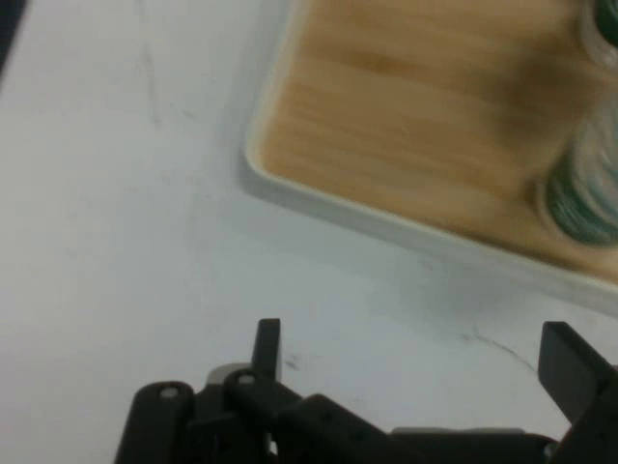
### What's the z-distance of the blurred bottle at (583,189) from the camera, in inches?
11.0 inches.

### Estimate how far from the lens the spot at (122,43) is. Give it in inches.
I'd say 16.4 inches.

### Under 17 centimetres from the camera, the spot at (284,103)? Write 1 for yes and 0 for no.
0

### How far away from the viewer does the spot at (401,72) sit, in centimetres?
I'd say 37.4 centimetres.

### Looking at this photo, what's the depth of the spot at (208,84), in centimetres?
Close to 39.9 centimetres.

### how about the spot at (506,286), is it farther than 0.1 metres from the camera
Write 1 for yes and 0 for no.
1

